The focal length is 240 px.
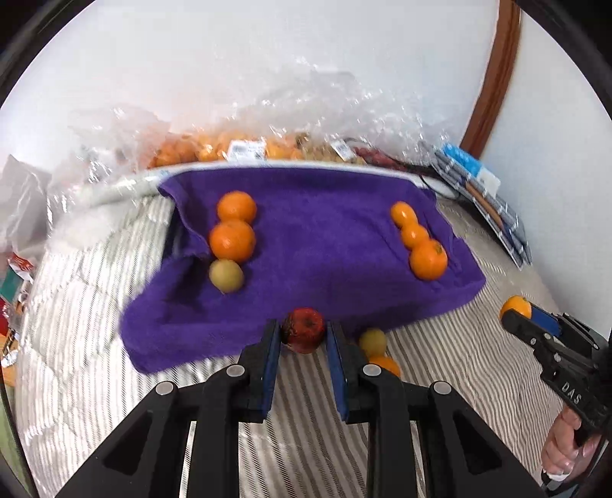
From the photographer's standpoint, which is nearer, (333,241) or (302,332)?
(302,332)

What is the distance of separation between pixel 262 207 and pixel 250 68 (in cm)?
27.3

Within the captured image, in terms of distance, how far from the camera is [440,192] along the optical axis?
0.364 metres

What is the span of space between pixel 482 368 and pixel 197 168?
40.6cm

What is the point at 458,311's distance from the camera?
226 mm

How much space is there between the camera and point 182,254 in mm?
169

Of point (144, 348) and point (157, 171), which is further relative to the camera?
point (157, 171)

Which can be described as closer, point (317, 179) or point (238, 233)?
point (238, 233)

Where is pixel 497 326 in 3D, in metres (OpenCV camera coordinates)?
(0.254, 0.080, 0.220)

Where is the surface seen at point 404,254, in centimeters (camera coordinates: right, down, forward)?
(12.0, -1.2, 25.4)

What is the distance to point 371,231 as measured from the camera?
0.277 m

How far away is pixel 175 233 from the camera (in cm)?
19.1

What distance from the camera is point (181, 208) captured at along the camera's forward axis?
0.643 feet

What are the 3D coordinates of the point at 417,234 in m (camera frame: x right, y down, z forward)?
(0.136, -0.036, 0.251)

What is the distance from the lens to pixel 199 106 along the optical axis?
311 mm

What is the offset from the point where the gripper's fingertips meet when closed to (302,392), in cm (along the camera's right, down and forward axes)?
(0.1, 6.0, 2.5)

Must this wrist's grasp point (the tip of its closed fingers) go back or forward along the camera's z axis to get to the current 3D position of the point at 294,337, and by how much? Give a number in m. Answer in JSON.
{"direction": "back", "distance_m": 0.018}

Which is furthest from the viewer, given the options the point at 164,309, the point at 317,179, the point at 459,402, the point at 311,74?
the point at 311,74

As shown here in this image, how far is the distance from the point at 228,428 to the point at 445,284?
266 millimetres

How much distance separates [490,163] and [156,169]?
815mm

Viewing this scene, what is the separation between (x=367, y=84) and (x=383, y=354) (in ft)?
1.606

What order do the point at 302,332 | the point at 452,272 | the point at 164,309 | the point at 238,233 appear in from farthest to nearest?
the point at 452,272, the point at 238,233, the point at 164,309, the point at 302,332

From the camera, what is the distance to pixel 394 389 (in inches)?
2.61

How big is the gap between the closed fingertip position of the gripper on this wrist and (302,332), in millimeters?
19

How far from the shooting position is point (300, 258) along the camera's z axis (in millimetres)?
232

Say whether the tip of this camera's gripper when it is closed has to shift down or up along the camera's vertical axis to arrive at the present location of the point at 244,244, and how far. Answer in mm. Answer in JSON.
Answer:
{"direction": "up", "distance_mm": 53}

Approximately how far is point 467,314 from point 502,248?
0.823ft
